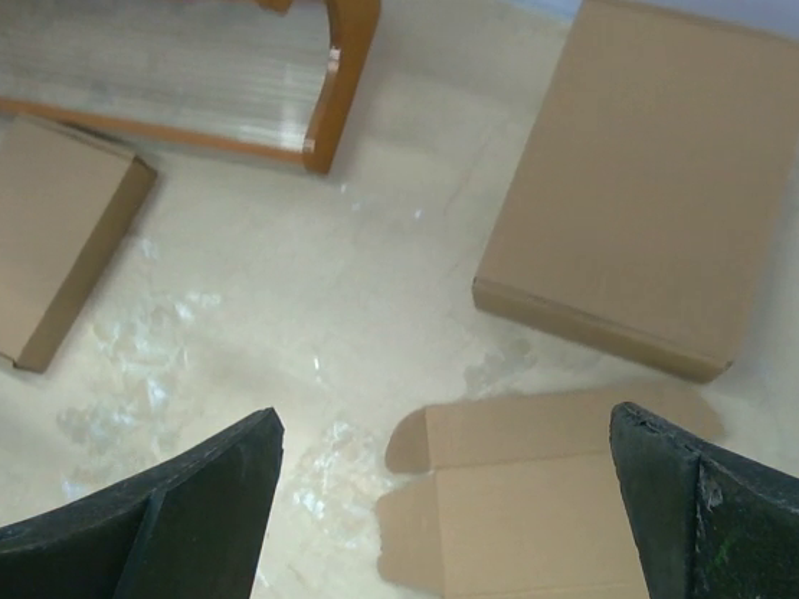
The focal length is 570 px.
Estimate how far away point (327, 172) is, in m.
0.50
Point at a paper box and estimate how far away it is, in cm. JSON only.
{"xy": [629, 244], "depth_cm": 39.6}
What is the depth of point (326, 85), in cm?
47.0
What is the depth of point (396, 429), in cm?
44.4
